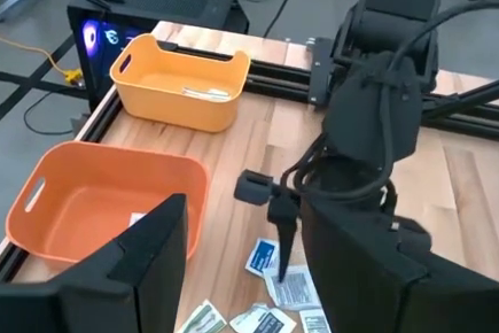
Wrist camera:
the small white packet at (293, 293) left or right of hand ... right
TCP approach offset of the small white packet at (293, 293) ... 9.5 in
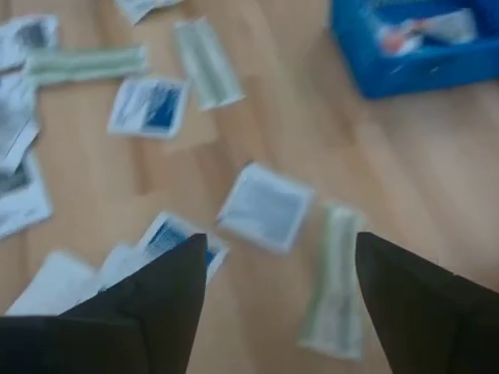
the blue-printed packet at (150, 99) left or right of hand ... left
TCP approach offset of the blue-printed packet at (150, 99) ... 6.4 in
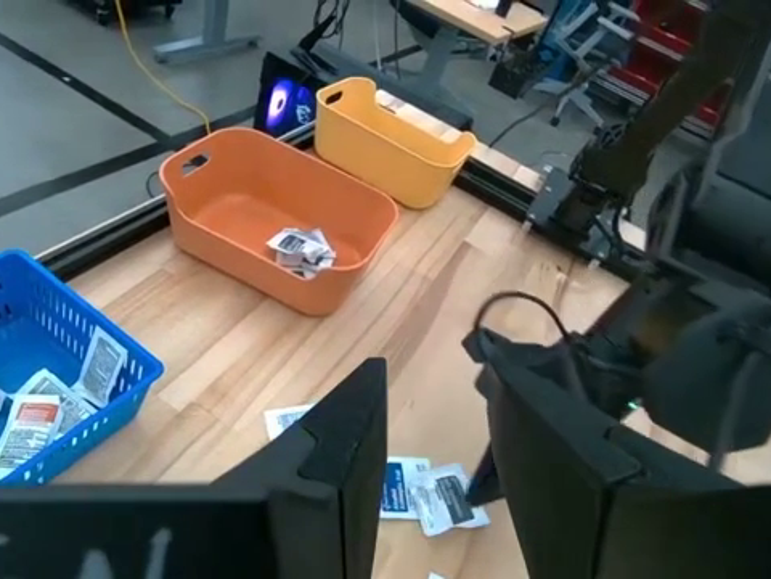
the blue plastic basket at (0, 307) left or right of hand ... left
TCP approach offset of the blue plastic basket ... 9.9 in
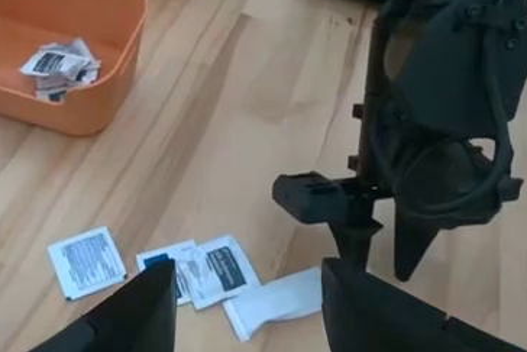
the white packet at (284, 299) left or right of hand ... right
TCP approach offset of the white packet at (284, 299) ... 8.9 in
